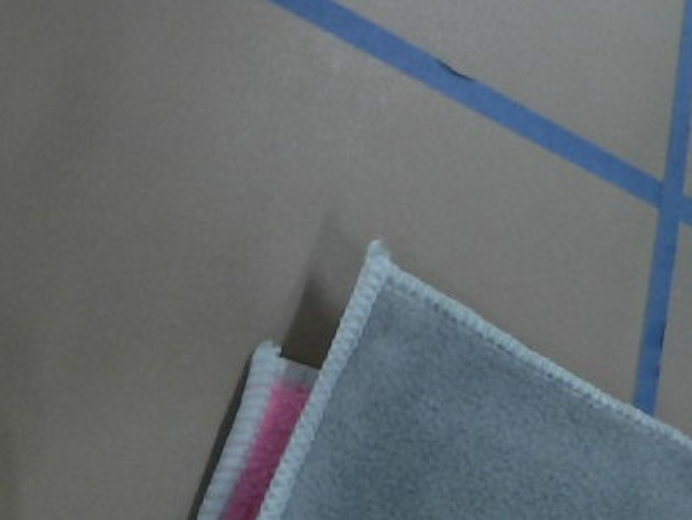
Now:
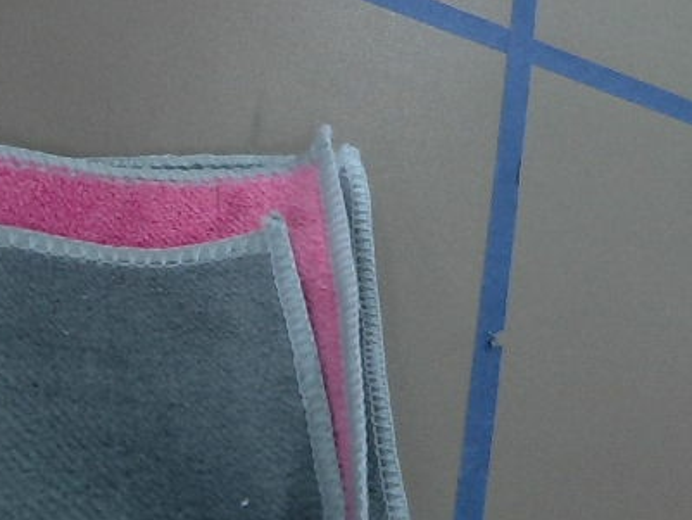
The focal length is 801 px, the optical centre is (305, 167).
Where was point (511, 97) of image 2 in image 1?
[661, 256]
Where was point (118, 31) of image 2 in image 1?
[312, 167]
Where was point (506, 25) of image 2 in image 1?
[660, 178]
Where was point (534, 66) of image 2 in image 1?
[682, 224]
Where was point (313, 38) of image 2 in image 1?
[491, 184]
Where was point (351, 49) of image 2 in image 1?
[524, 198]
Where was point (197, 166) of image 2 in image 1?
moved
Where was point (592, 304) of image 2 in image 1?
out of view
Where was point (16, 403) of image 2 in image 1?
out of view
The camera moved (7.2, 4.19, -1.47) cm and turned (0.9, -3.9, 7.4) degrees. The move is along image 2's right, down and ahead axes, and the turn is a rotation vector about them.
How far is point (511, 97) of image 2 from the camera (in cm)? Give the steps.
In image 1: (661, 256)
Lens distortion: small
With the camera's turn undone = (661, 256) rotated by (-0.9, 3.9, -7.4) degrees = (739, 220)
Disparity in x = 739 - 511 = 228 px
Pixels from centre = 739 - 305 = 434 px
Depth = (focal length * move right - pixels from centre * move ahead) / disparity = (801 * 7.2 - 434 * (-1.47)) / 228 = (5767.2 - (-637.98)) / 228 = 6405.18 / 228 = 28.1 cm
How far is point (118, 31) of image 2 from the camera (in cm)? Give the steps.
In image 1: (312, 167)
Lens distortion: small
With the camera's turn undone = (312, 167) rotated by (-0.9, 3.9, -7.4) degrees = (367, 175)
Disparity in x = 367 - 118 = 249 px
Pixels from centre = 367 - 305 = 62 px
Depth = (focal length * move right - pixels from centre * move ahead) / disparity = (801 * 7.2 - 62 * (-1.47)) / 249 = (5767.2 - (-91.14)) / 249 = 5858.34 / 249 = 23.5 cm
